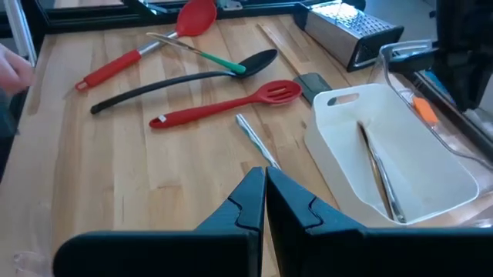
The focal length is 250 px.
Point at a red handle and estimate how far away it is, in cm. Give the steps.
Pixel: (131, 58)
Edges: (77, 89), (138, 53)
Size in pixels = sqrt((138 - 77)^2 + (89 - 53)^2) = 71 px
Real size ≈ 12.9 cm
Depth = focal length * real size / size in pixels = 250 * 12.9 / 71 = 45.4 cm
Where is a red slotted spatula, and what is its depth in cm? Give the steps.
Pixel: (280, 91)
Edges: (156, 117), (300, 87)
Size in pixels = sqrt((300 - 156)^2 + (117 - 87)^2) = 147 px
Real size ≈ 26.0 cm
Depth = focal length * real size / size in pixels = 250 * 26.0 / 147 = 44.2 cm
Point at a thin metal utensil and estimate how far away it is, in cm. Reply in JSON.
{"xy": [396, 215], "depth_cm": 25.7}
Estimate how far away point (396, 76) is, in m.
0.533
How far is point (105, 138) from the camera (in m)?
0.382
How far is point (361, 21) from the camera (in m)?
0.528
